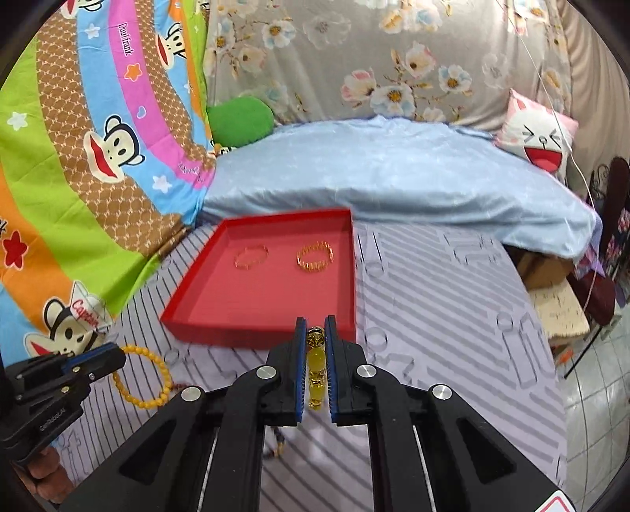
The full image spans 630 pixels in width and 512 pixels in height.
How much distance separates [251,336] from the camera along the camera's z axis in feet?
0.817

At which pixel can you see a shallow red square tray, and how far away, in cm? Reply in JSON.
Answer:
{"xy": [271, 311], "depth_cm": 31.8}

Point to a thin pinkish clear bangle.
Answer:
(252,256)

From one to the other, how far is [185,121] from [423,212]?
2.678 ft

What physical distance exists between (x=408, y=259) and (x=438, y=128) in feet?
3.078

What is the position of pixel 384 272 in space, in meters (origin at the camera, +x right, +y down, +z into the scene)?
(0.098, 0.011, 0.345)

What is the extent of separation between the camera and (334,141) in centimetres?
83.8

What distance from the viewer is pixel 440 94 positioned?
0.856 metres

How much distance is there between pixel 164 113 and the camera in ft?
1.873

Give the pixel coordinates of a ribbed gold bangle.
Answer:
(315,256)

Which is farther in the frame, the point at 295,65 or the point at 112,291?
the point at 295,65

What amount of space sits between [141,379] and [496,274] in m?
0.543

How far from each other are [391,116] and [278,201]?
0.907 m

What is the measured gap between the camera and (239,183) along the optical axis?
60.5 centimetres

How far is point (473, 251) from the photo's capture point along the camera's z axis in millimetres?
353

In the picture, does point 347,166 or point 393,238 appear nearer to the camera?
point 393,238

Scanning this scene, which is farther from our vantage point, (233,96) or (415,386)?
(233,96)

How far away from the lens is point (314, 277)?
355 mm

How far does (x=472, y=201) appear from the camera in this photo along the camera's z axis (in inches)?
17.79

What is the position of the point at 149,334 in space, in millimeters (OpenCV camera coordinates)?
(-259, 108, 302)
